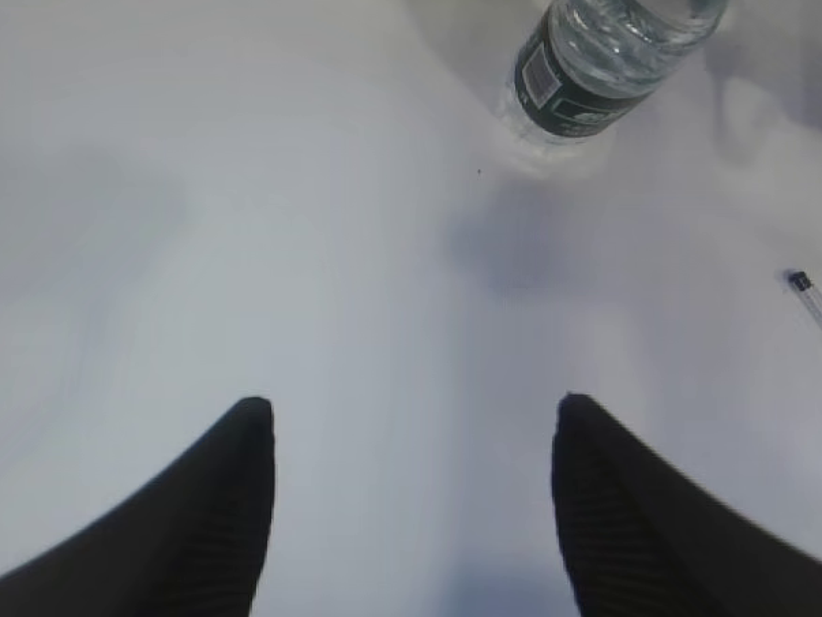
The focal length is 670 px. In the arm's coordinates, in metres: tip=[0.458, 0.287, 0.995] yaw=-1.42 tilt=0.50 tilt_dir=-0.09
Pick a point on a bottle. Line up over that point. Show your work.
Bottle: pixel (623, 22)
Going straight down, the gripper lands at: (351, 382)
Gap right in the image ≈ 0.094 m
Gap up in the image ≈ 0.137 m
Image right, in the arm's axes = (cos(yaw), sin(yaw)) = (cos(-1.42), sin(-1.42)) = (0.150, -0.989)
Image up, in the arm's axes = (-sin(yaw), cos(yaw)) = (0.989, 0.150)
Move = gap right * image right + gap up * image up = 0.094 * (0.150, -0.989) + 0.137 * (0.989, 0.150) = (0.150, -0.072) m
Goal = tip + move = (0.458, 0.287) + (0.150, -0.072) = (0.608, 0.215) m
Length of the move = sqrt(0.150^2 + (-0.072)^2) = 0.166 m
Lined up before the move (within 0.02 m)? 0.166 >= 0.02, so no
